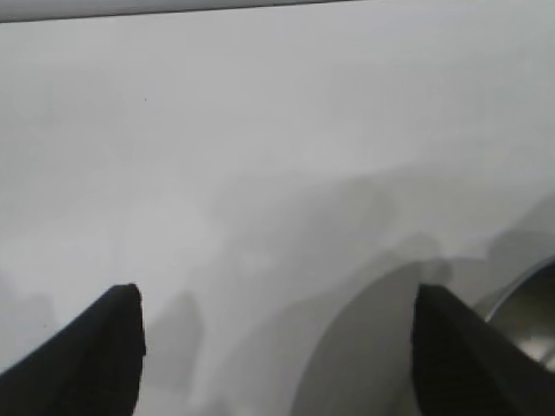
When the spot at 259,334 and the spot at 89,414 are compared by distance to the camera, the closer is the spot at 89,414.
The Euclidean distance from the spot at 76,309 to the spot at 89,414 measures 16.9 cm.
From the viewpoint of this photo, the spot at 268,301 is 28.7 cm away.
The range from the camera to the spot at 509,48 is 41.1 cm.
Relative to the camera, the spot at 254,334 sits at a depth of 28.0 cm.
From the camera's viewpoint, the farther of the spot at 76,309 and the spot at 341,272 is the spot at 341,272.
